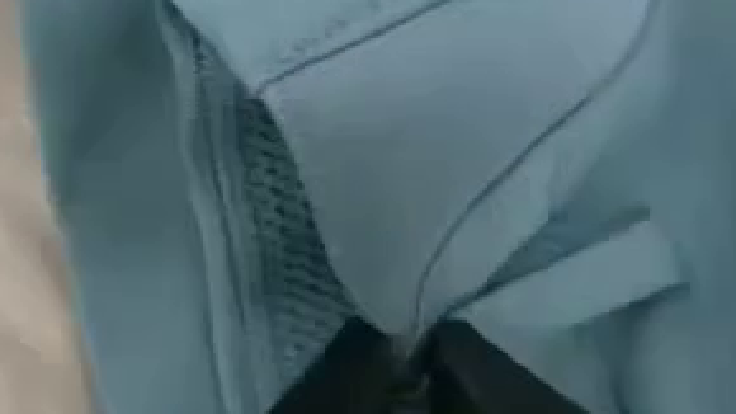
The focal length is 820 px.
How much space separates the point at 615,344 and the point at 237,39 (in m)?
0.071

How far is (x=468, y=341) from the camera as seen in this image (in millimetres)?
97

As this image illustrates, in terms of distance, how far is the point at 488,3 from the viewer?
10.7 centimetres

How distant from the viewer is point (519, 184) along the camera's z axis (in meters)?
0.111

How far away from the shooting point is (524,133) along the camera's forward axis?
0.363 feet

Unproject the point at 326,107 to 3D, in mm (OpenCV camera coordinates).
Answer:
(-5, -12, 99)

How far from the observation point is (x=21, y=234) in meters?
0.114

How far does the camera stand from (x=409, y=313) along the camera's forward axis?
10.8cm

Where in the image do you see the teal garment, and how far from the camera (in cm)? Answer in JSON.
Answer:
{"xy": [407, 318], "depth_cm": 10.8}

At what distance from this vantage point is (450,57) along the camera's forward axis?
10.5cm

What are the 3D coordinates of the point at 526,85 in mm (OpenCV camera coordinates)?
(21, -16, 110)

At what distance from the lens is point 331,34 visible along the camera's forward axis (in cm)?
9.9
